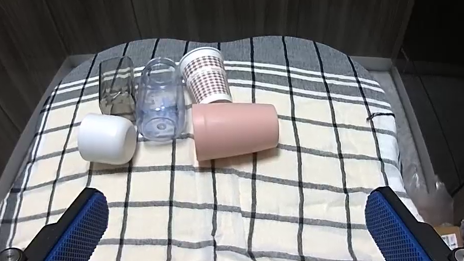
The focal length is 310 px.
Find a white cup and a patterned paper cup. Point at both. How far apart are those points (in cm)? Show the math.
White cup: at (106, 139), depth ~ 36.9 cm
Patterned paper cup: at (205, 77), depth ~ 43.6 cm
Offset across the image ~ 14.5 cm
Depth offset = 43.6 - 36.9 = 6.7 cm
Straight-line distance = sqrt(offset across the image**2 + depth offset**2) = sqrt(14.5**2 + 6.7**2) = 16.0 cm
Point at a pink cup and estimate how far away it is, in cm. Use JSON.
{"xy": [235, 132], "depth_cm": 37.3}
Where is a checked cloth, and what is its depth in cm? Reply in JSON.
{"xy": [232, 234], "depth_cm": 33.8}
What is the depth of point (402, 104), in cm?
103.8
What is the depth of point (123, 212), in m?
0.357
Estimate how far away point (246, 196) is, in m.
0.372
